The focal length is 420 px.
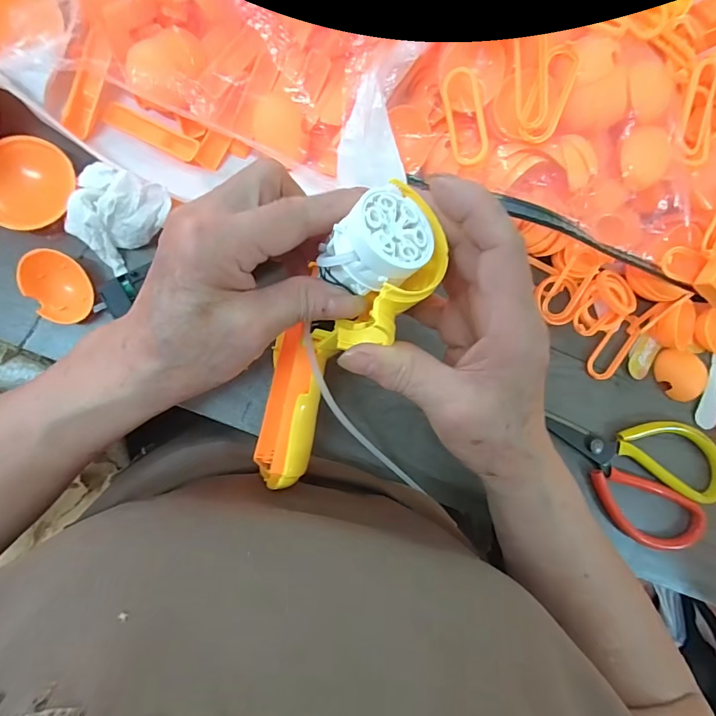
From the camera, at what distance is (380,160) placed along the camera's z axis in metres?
0.247

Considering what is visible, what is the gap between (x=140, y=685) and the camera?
0.385 feet

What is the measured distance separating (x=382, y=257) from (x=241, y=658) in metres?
0.142

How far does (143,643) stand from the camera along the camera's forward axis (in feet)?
0.412

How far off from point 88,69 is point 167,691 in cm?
31.7

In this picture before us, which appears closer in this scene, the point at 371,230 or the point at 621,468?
the point at 371,230

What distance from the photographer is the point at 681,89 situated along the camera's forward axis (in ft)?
0.807

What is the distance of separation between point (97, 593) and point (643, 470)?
33.8 cm

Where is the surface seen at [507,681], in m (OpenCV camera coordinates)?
(0.053, 0.114, 0.147)

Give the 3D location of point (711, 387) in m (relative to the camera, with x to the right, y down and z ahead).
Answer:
(0.268, 0.022, 0.316)

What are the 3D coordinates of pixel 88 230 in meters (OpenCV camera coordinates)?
(-0.158, -0.075, 0.244)

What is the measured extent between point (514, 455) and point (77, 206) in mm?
270

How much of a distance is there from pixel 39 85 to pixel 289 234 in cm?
21.2

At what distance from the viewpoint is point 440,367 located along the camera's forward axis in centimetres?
17.4

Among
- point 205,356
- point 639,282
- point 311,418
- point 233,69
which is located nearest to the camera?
point 205,356

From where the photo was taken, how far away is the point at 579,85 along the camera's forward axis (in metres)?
0.235

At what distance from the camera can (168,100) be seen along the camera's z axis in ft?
0.799

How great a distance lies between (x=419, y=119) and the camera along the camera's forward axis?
0.259 meters

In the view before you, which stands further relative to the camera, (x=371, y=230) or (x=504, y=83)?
(x=504, y=83)

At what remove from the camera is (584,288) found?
294mm

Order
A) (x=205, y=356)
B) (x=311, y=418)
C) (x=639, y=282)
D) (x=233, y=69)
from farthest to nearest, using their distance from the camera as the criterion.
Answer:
(x=639, y=282) > (x=233, y=69) > (x=311, y=418) > (x=205, y=356)

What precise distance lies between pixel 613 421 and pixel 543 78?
0.763 feet
